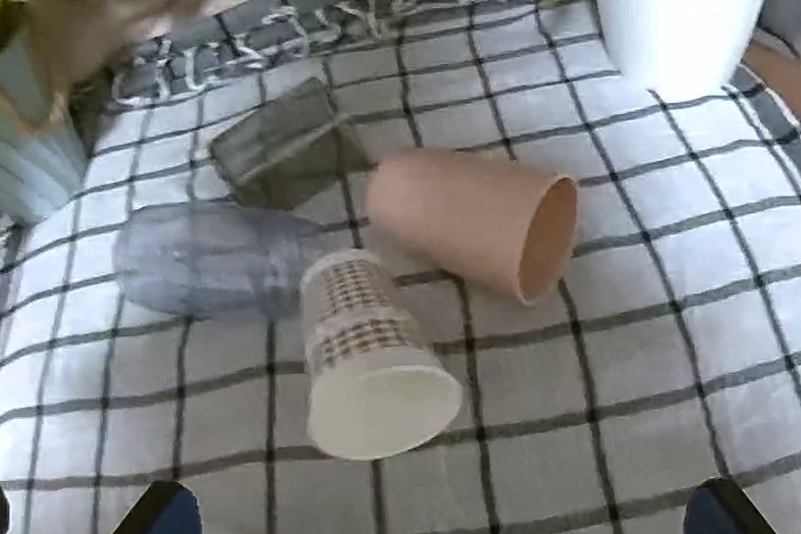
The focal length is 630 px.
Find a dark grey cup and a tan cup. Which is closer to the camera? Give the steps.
Dark grey cup: at (285, 150), depth ≈ 39.9 cm
Tan cup: at (479, 221), depth ≈ 32.0 cm
Comparison: 32.0 < 39.9
Answer: tan cup
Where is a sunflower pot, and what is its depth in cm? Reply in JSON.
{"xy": [10, 140], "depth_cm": 40.8}
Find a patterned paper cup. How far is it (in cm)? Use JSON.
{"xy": [367, 364], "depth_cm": 27.4}
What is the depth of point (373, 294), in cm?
31.0
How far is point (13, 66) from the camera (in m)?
0.377
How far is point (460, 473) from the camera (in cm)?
31.1
